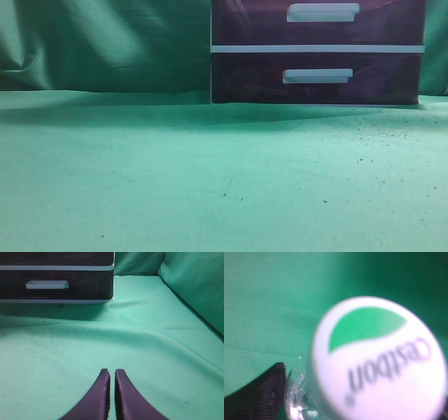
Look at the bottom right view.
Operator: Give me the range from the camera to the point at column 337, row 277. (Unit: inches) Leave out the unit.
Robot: 12.2
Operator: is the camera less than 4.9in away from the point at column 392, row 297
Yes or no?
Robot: No
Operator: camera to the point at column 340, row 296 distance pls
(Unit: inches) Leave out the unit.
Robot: 11.4
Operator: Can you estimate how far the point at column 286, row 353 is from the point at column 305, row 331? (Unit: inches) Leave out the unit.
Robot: 1.6
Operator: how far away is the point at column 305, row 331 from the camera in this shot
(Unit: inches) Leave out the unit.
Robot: 9.8
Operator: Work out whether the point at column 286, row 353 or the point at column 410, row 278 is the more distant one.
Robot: point at column 410, row 278
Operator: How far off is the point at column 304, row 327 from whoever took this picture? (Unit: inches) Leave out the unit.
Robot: 9.9
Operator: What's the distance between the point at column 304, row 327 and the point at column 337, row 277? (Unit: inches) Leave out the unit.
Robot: 4.7
